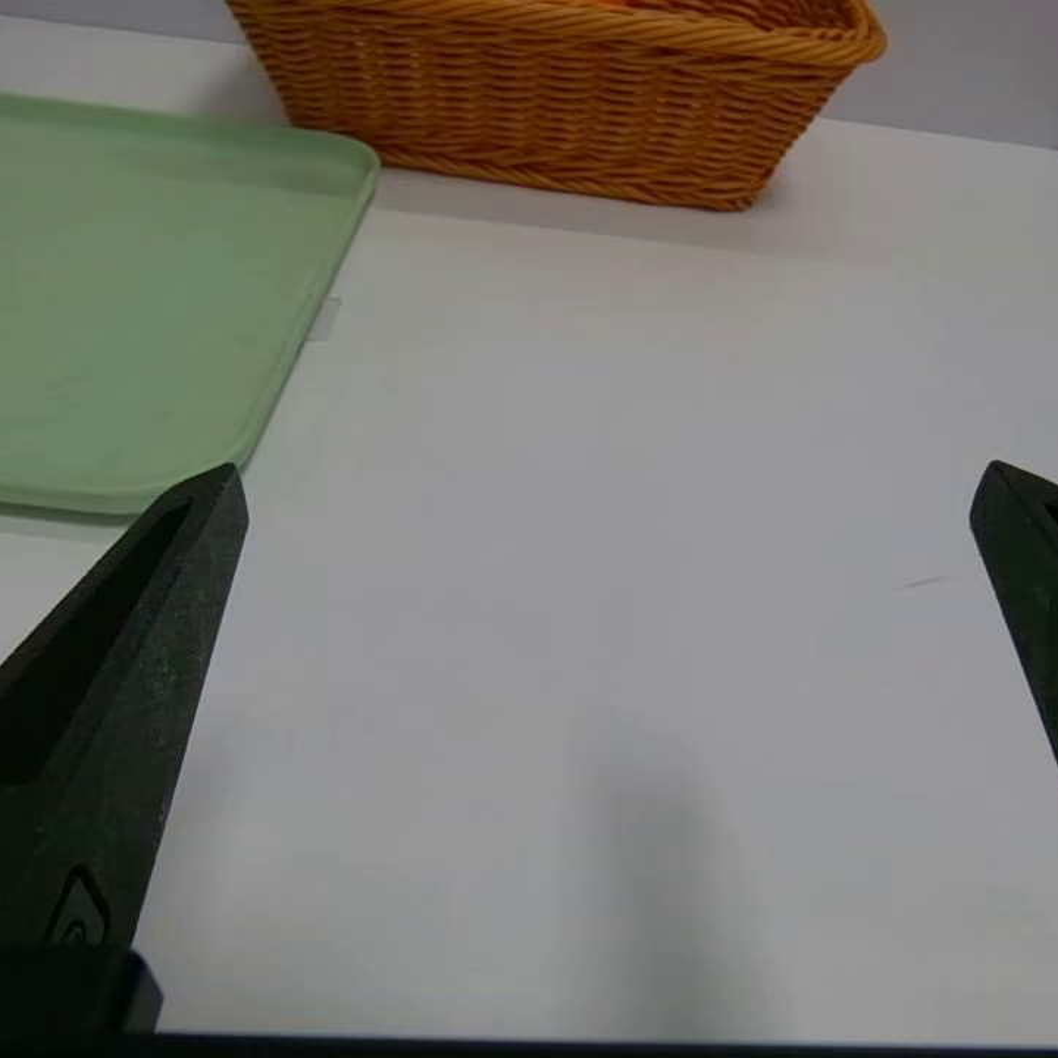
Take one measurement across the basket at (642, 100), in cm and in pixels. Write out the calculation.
Physical size ≈ 24.0 cm
Opposite edges: (285, 105), (822, 105)
Size in the image = 822 - 285 = 537 px
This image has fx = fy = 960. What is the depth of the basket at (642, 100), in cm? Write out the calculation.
Depth = focal length · physical size / size in the image = 960 · 24.0 / 537 = 42.9 cm
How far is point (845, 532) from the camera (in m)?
0.287
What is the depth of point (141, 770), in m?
0.086
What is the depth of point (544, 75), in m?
0.402
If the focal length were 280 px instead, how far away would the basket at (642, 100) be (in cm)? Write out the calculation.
Depth = focal length · physical size / size in the image = 280 · 24.0 / 537 = 12.5 cm
